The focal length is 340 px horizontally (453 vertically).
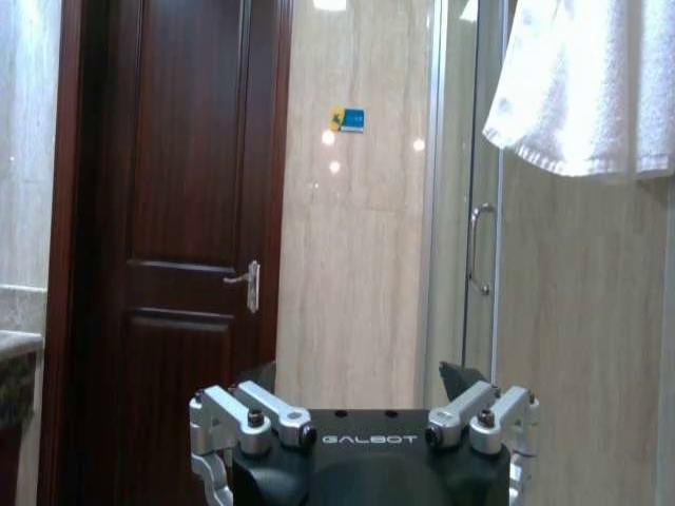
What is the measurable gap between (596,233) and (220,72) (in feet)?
5.05

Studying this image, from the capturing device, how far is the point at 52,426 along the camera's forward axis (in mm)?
1248

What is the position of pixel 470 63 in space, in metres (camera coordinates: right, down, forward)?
(0.444, -0.496, 1.179)

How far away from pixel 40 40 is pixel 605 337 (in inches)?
89.68

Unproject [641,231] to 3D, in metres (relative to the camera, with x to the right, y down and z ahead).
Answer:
(1.149, -0.074, 1.317)

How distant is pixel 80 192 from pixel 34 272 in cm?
27.2

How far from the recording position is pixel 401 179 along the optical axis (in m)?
1.29

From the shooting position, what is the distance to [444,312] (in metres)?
1.24

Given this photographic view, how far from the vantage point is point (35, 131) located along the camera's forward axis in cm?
127.7

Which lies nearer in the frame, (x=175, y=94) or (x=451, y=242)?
(x=451, y=242)

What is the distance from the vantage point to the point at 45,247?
126.9 cm

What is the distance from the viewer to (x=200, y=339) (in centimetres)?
137.4

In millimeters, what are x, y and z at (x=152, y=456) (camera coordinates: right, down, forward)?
(-752, 598, 1372)

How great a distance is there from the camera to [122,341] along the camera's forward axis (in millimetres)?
1370

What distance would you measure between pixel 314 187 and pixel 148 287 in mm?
734

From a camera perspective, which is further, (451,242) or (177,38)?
(177,38)

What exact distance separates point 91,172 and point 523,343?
173.1 cm

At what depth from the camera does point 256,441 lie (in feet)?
0.45

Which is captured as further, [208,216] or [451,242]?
[208,216]

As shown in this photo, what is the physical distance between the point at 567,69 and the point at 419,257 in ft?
2.60

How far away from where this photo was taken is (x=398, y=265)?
1.29 meters
